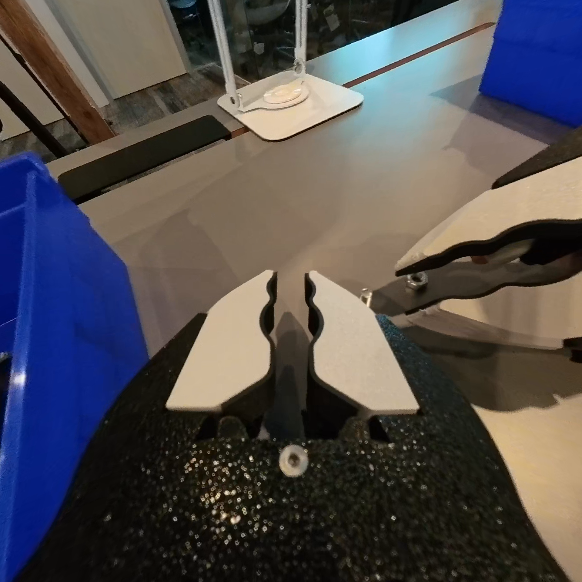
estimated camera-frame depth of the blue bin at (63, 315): 108 millimeters
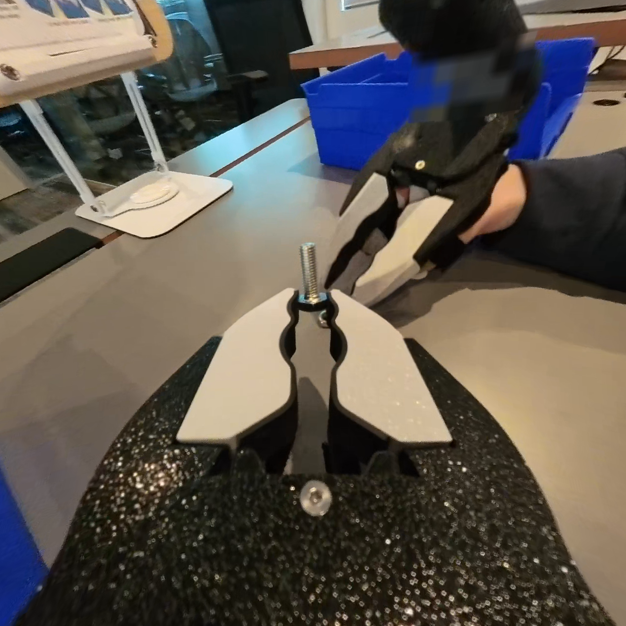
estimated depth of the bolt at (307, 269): 119 millimeters
